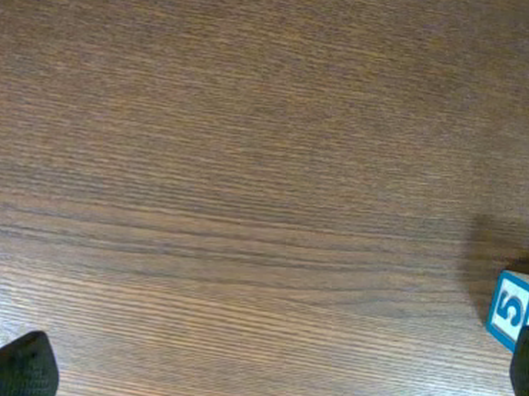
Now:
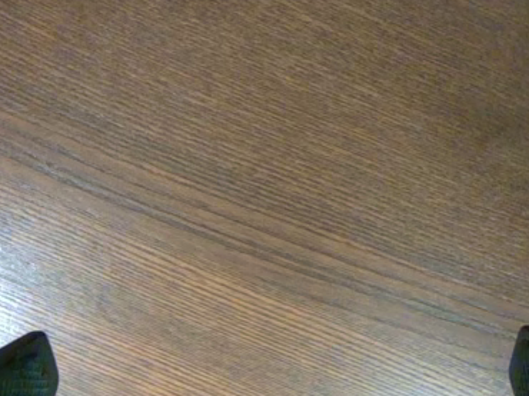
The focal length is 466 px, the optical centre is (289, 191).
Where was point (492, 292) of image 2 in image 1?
[312, 228]
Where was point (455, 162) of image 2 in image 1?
[244, 109]
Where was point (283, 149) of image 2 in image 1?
[75, 133]
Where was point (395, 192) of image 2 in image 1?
[193, 151]
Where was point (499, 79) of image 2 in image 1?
[267, 19]
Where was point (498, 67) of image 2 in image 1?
[262, 8]
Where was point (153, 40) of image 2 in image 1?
out of view
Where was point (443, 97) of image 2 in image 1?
[217, 49]
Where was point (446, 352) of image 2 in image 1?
[283, 297]
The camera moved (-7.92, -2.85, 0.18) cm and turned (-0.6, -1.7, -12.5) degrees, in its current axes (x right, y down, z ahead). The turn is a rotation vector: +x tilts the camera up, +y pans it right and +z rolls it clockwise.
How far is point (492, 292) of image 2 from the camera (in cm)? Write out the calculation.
Same point in image 1: (312, 228)
Lens distortion: small
Corrected for the turn = (312, 228) rotated by (0.6, 1.7, 12.5) degrees = (318, 229)
Disparity in x = 318 − 492 = -174 px
Pixels from centre = 318 − 289 = 29 px
Depth = (focal length × move right − pixels from centre × move ahead) ÷ disparity = (466 × (-7.92) − 29 × 0.18) ÷ (-174) = (-3690.72 − 5.22) ÷ (-174) = -3695.94 ÷ (-174) = 21.2 cm
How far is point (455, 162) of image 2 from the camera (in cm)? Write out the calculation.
Same point in image 1: (244, 109)
Lens distortion: small
Corrected for the turn = (244, 109) rotated by (0.6, 1.7, 12.5) degrees = (277, 98)
Disparity in x = 277 − 455 = -178 px
Pixels from centre = 277 − 289 = -12 px
Depth = (focal length × move right − pixels from centre × move ahead) ÷ disparity = (466 × (-7.92) − (-12) × 0.18) ÷ (-178) = (-3690.72 − (-2.16)) ÷ (-178) = -3688.56 ÷ (-178) = 20.7 cm
